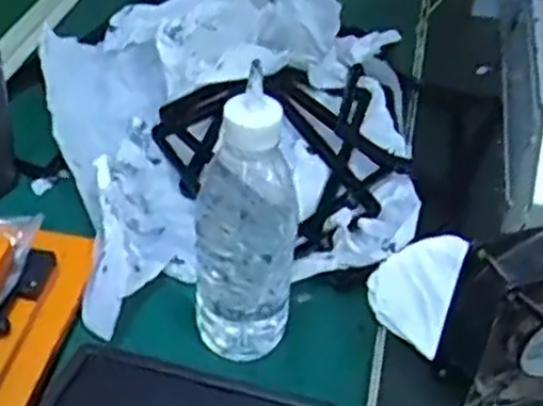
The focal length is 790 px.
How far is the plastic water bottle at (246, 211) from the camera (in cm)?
49.0
